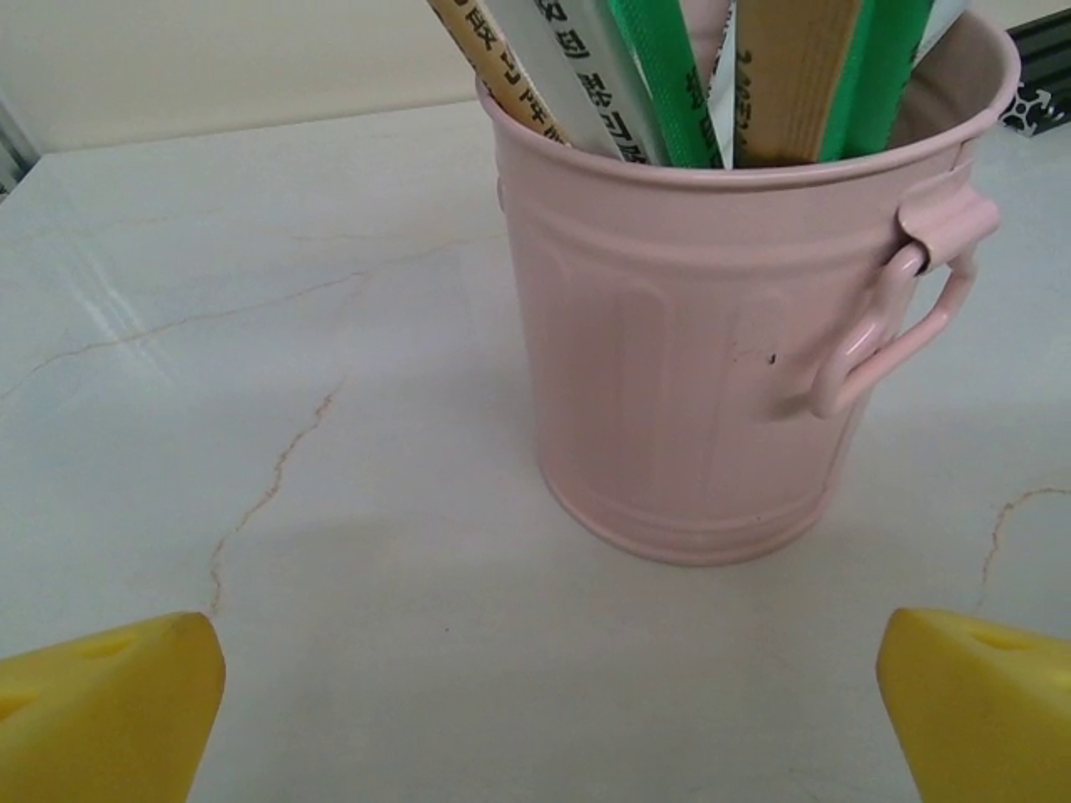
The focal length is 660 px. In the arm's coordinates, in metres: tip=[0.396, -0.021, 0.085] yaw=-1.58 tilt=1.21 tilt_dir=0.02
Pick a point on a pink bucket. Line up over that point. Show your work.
Pink bucket: pixel (737, 337)
Spot straight below the gripper: (571, 778)
Gap right in the image ≈ 0.036 m
Gap up in the image ≈ 0.049 m
Image right, in the arm's axes = (cos(yaw), sin(yaw)) = (cos(-1.58), sin(-1.58)) = (-0.009, -1.000)
Image up, in the arm's axes = (-sin(yaw), cos(yaw)) = (1.000, -0.009)
Move = gap right × image right + gap up × image up = 0.036 × (-0.009, -1.000) + 0.049 × (1.000, -0.009) = (0.049, -0.036) m
Target = tip + move = (0.396, -0.021) + (0.049, -0.036) = (0.445, -0.057) m
Length of the move = √(0.049² + (-0.036)²) = 0.061 m
Lined up before moving (within 0.02 m)? 0.061 ≥ 0.02, so no
